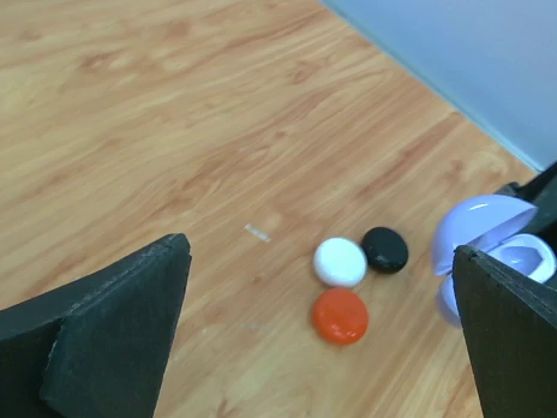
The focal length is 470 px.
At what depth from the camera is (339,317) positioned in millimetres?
392

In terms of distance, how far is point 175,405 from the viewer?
1.118 feet

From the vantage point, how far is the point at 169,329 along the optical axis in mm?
138

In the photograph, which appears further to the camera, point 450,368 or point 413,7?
point 413,7

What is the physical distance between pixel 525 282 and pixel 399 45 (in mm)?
734

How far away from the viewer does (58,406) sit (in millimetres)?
83

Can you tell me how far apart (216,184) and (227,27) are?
0.26 m

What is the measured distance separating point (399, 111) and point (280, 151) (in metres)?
0.20

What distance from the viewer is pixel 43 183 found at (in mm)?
414

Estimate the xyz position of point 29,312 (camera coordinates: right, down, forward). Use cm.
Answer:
(-4.6, 1.9, 9.0)

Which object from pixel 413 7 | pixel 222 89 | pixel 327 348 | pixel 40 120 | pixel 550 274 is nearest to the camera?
pixel 550 274

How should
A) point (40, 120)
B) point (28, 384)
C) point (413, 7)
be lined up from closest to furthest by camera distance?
point (28, 384), point (40, 120), point (413, 7)

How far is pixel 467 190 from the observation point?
21.85 inches

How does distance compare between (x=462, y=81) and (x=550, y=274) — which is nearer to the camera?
(x=550, y=274)

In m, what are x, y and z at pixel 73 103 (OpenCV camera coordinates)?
(-0.199, -0.103, 0.471)

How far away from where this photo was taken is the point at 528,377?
0.297 feet

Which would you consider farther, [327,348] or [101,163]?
[101,163]

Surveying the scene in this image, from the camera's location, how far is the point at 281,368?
0.38m

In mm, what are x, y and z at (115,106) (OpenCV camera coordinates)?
(-163, -104, 484)

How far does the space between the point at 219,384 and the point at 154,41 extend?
396 millimetres

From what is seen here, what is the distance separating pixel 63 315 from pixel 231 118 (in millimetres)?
445

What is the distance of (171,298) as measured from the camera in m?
0.14

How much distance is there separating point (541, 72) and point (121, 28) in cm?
56.4
